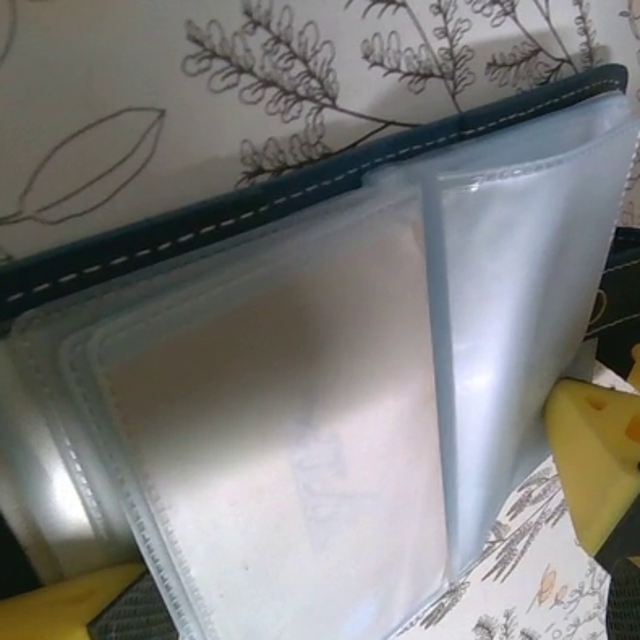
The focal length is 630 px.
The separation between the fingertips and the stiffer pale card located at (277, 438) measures 3 centimetres.
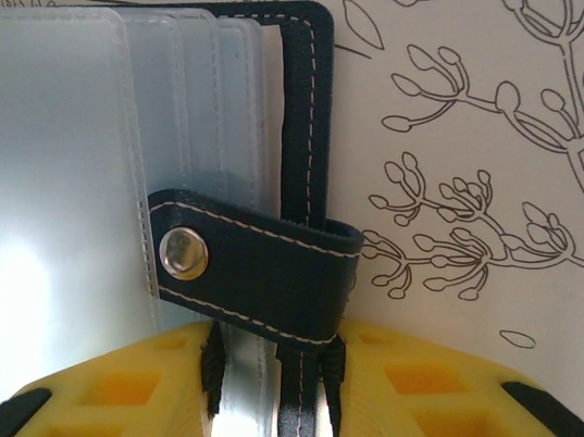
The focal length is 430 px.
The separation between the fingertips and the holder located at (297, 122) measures 5 centimetres.
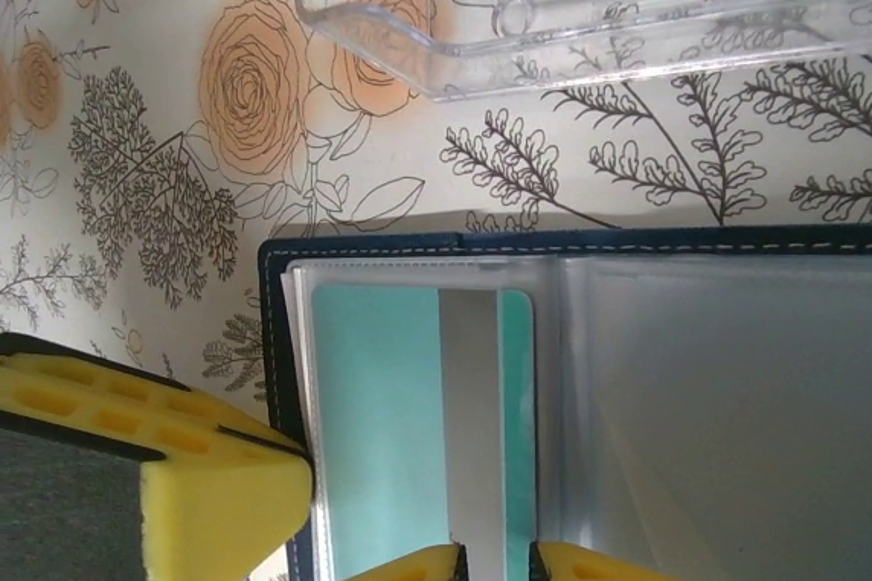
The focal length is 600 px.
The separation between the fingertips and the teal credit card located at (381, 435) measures 4 centimetres.
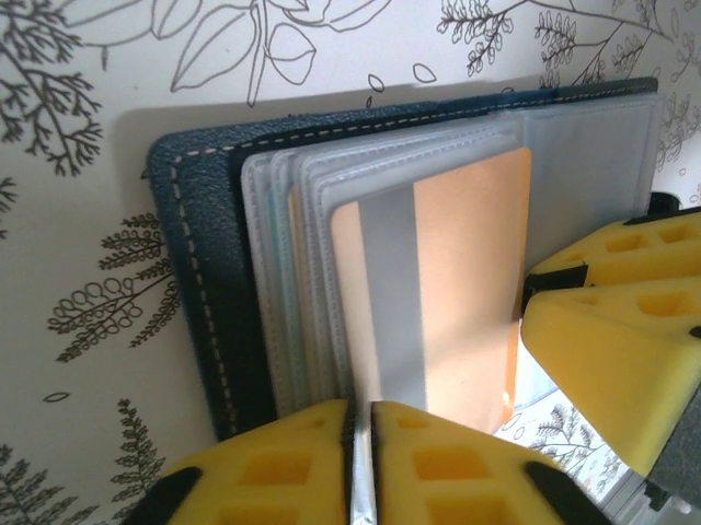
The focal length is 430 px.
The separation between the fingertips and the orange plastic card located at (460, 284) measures 4 centimetres.
